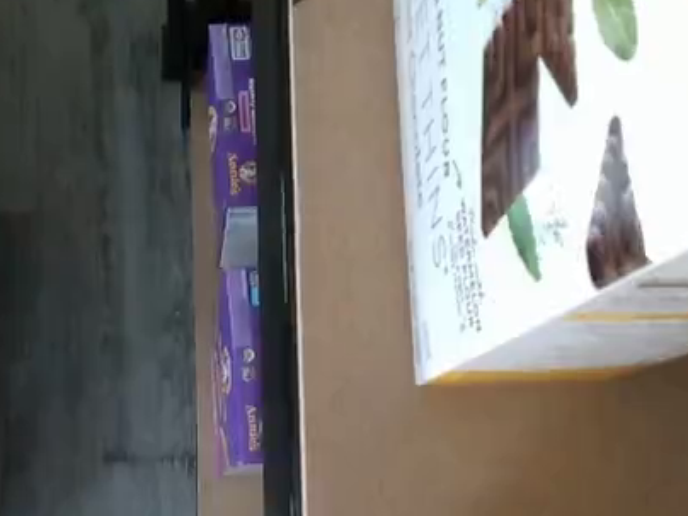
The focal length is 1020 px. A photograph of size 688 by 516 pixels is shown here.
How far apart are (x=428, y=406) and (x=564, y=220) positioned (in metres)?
0.11

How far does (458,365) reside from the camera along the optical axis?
0.23 metres

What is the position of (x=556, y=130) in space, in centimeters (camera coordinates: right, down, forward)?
(3.3, -2.0, 16.3)

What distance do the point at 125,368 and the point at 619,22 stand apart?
0.86 m

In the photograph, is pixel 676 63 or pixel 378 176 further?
pixel 378 176

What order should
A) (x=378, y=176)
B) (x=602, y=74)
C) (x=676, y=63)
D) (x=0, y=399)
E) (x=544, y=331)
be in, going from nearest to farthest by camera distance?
(x=676, y=63), (x=602, y=74), (x=544, y=331), (x=378, y=176), (x=0, y=399)

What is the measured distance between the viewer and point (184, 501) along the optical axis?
0.93 meters

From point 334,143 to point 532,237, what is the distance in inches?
4.17

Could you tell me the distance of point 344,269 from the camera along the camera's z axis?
0.26m

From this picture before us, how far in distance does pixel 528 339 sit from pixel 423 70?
0.08 meters

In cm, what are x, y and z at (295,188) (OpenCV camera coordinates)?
(-1.3, -1.8, 27.1)

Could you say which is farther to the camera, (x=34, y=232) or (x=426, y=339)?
(x=34, y=232)

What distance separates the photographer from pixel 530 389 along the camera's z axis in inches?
10.36

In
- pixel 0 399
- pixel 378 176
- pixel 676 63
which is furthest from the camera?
pixel 0 399

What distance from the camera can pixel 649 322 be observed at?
179mm

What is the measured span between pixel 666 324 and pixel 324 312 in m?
0.10

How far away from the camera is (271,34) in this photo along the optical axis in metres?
0.31

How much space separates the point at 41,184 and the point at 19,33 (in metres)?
0.15

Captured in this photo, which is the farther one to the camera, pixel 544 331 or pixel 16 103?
pixel 16 103

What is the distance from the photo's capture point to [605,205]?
14.7 cm

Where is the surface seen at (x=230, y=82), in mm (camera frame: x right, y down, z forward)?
(-82, -126, 751)

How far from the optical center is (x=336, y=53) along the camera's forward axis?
0.28 metres

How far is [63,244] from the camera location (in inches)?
38.32
